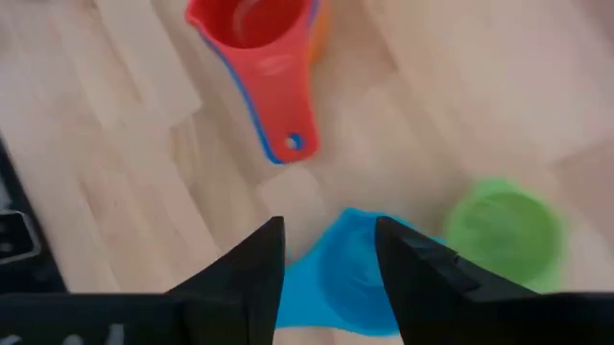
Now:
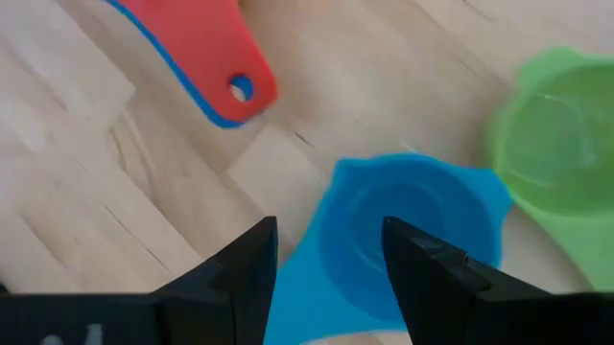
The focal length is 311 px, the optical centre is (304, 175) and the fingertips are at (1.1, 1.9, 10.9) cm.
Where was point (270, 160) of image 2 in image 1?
[291, 189]
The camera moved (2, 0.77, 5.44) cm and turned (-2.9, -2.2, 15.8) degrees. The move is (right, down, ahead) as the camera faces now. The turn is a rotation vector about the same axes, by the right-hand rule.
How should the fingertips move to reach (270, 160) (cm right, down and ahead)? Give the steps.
Same point in image 1: (291, 189)
Lens distortion: small
With the camera's turn undone = (291, 189) rotated by (2.9, 2.2, -15.8) degrees = (305, 175)
Shift in x = 305 - 270 = 35 px
Pixels from centre = 305 - 304 = 1 px
Depth = (focal length * move right - pixels from centre * move ahead) / shift = (311 * 2 - 1 * 5.44) / 35 = (622 - 5.44) / 35 = 616.56 / 35 = 17.6 cm
Right of the camera = (x - centre x) * depth / focal length = (270 - 304) * 17.6 / 311 = -1.9 cm
Down from the camera = (y - centre y) * depth / focal length = (160 - 175) * 17.6 / 311 = -0.8 cm
From the fingertips = (right, down, depth) - fingertips = (-1.9, -0.8, 17.6) - (1.1, 1.9, 10.9) = (-3.0, -2.7, 6.7) cm
Would closing now pinch that exact spot? no
